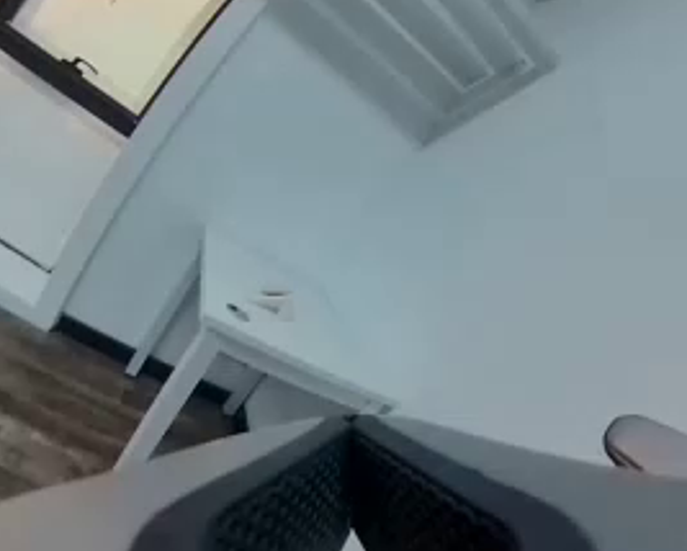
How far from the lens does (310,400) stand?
146.9 cm

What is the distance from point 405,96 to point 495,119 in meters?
0.43

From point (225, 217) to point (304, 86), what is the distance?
24.38 inches

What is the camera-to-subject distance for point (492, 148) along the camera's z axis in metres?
1.33

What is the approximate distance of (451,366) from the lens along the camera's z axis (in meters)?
1.02

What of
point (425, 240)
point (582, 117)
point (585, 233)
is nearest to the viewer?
point (585, 233)

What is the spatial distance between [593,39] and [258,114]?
52.56 inches

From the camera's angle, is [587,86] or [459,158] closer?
[587,86]

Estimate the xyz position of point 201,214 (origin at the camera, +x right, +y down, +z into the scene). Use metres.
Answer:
(-0.556, -0.231, 1.465)

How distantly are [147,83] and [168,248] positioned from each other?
2.372ft

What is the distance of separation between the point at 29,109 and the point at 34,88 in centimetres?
8.8

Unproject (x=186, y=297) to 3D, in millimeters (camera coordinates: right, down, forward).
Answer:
(-641, 96, 1540)

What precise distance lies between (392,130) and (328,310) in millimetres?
842

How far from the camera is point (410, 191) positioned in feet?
5.30

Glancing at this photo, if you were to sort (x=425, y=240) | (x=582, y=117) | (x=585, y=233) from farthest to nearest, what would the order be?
(x=425, y=240) → (x=582, y=117) → (x=585, y=233)

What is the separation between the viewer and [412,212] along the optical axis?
1526 mm

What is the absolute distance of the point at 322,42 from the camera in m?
1.41

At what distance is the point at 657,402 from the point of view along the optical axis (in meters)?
0.59

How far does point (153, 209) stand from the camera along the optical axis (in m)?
1.39

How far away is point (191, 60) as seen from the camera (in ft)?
4.05

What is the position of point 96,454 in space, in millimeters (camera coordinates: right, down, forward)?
(-788, 585, 1093)

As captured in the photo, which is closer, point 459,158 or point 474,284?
point 474,284

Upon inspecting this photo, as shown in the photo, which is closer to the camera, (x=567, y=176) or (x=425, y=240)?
(x=567, y=176)
